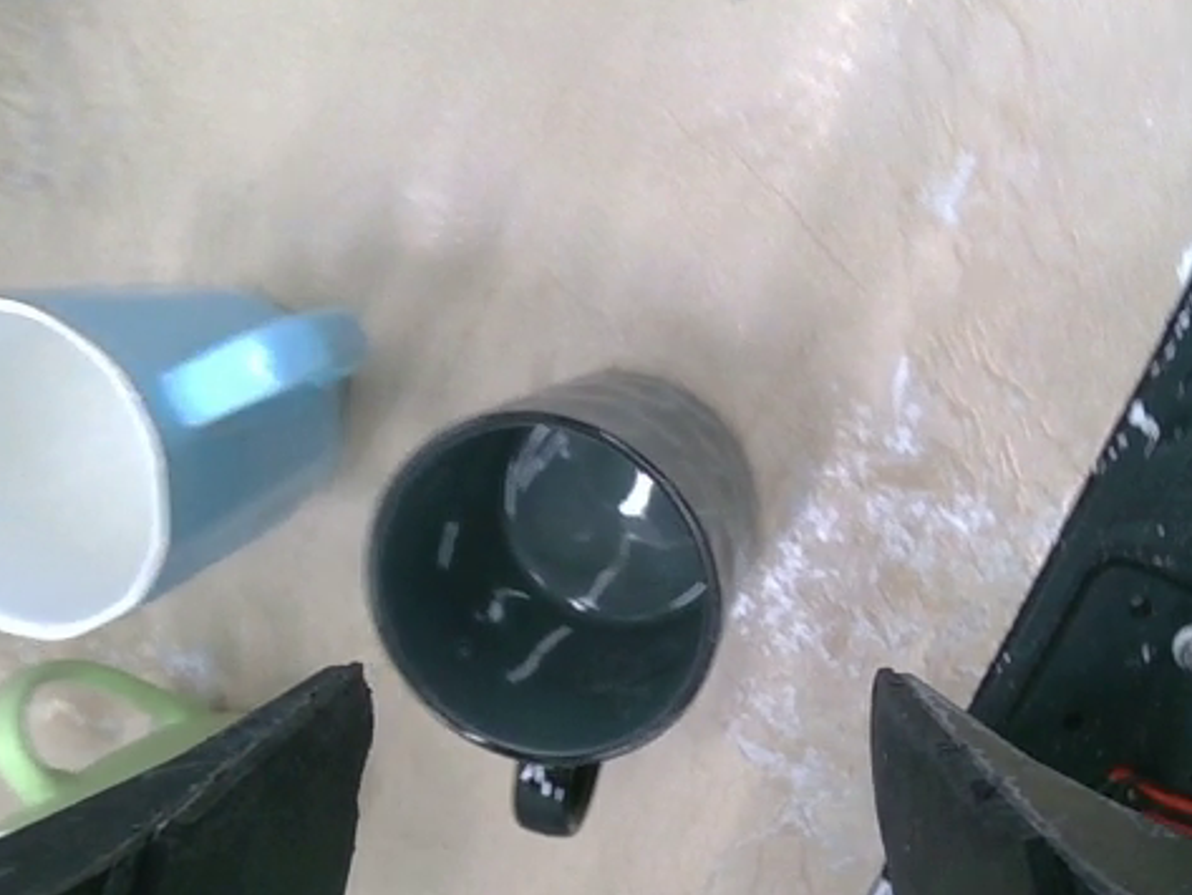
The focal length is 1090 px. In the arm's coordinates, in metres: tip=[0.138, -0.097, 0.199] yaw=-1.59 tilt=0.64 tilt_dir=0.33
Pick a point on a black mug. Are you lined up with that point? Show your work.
Black mug: at (563, 563)
Spot straight below the gripper: (797, 443)
Offset right in the image ≈ -0.072 m
Offset up in the image ≈ -0.041 m
Image right, in the arm's axes = (cos(yaw), sin(yaw)) = (cos(-1.59), sin(-1.59)) = (-0.019, -1.000)
Image up, in the arm's axes = (-sin(yaw), cos(yaw)) = (1.000, -0.019)
Move = offset right × image right + offset up × image up = -0.072 × (-0.019, -1.000) + (-0.041) × (1.000, -0.019) = (-0.040, 0.073) m
New position = tip + move = (0.138, -0.097) + (-0.040, 0.073) = (0.098, -0.024) m
Distance to move = √((-0.040)² + 0.073²) = 0.083 m
Lined up (within 0.02 m)? 0.083 ≥ 0.02, so no
